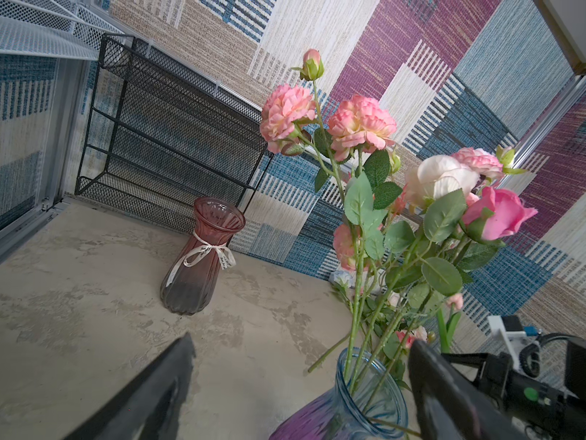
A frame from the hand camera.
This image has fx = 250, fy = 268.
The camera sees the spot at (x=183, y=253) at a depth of 473 mm.
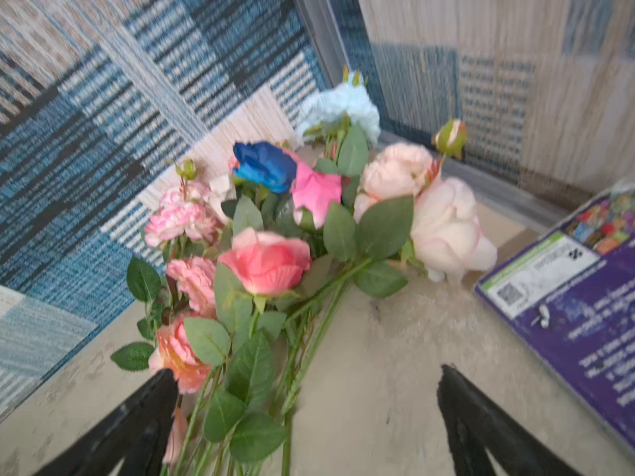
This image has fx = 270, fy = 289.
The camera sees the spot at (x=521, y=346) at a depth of 196 mm.
